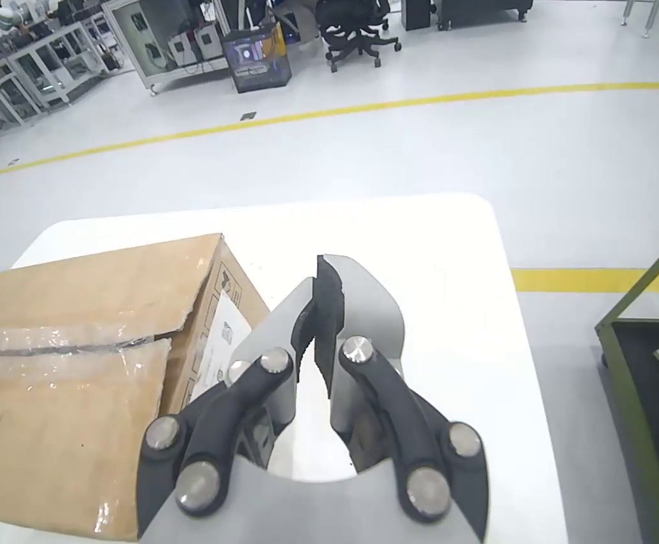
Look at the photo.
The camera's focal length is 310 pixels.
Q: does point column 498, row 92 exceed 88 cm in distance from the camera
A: yes
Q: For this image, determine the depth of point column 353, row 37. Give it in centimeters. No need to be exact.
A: about 264 cm
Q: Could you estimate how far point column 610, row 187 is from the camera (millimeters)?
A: about 1300 mm
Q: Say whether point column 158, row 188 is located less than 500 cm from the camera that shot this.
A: yes
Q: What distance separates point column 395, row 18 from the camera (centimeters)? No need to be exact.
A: about 336 cm
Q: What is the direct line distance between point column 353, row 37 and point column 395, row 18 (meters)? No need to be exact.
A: about 1.19 m
